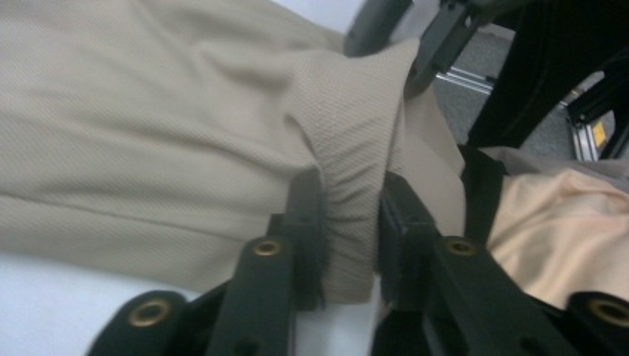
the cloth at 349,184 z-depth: 10.3 cm.
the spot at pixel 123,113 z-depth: 11.9 cm.
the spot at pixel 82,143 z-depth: 10.8 cm.
